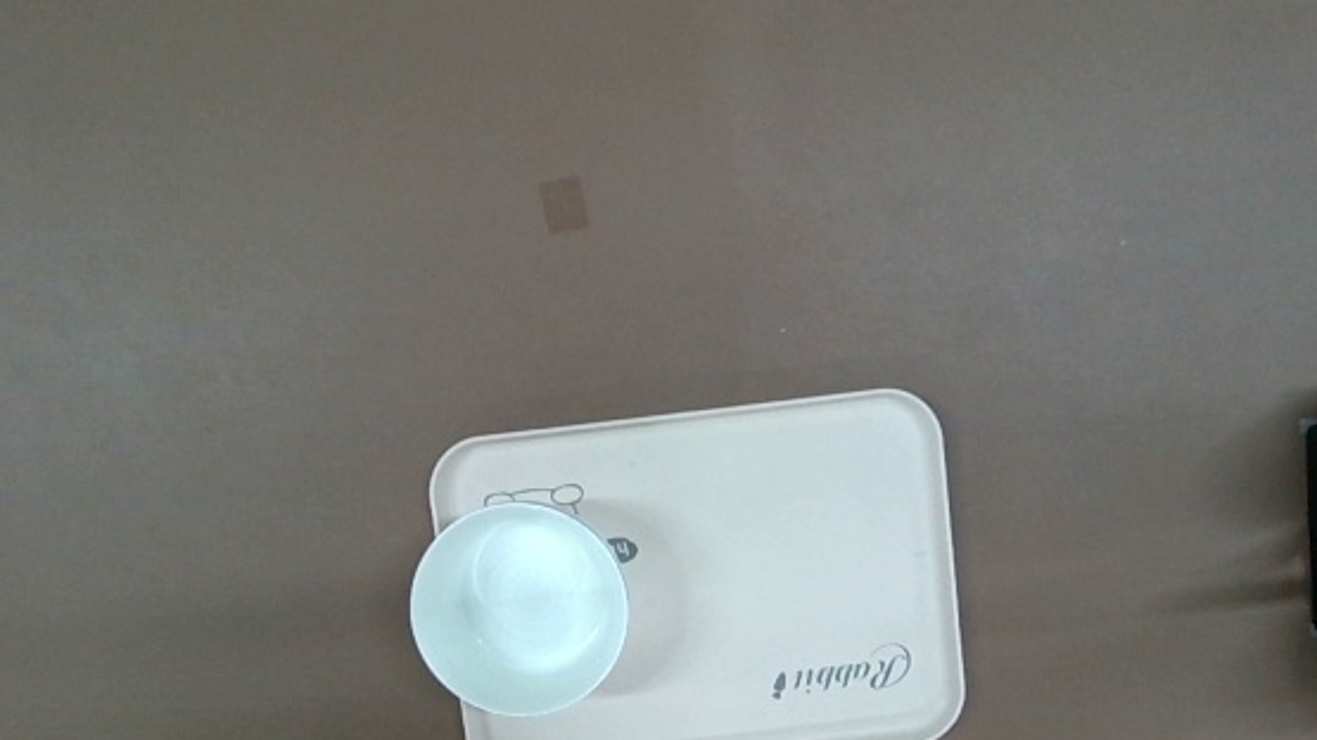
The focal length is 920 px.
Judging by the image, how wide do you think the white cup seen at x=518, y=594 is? Around 11.9 centimeters.
